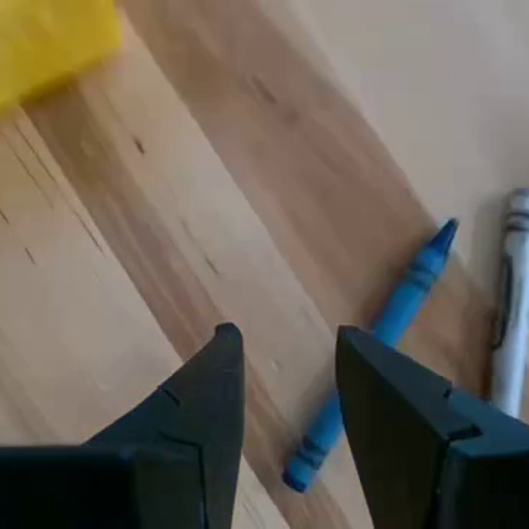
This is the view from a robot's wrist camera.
Question: True or false: from the camera, it is false that the blue crayon @ (398, 310) is left of the grey crayon @ (513, 300)?
A. true
B. false
Answer: B

Question: To centre the blue crayon @ (398, 310), which direction would be productive to pan, right or left?
A. left
B. right
Answer: B

Question: If the grey crayon @ (513, 300) were slid right in the camera's view with the gripper held still, would the two get closer?
A. yes
B. no
Answer: B

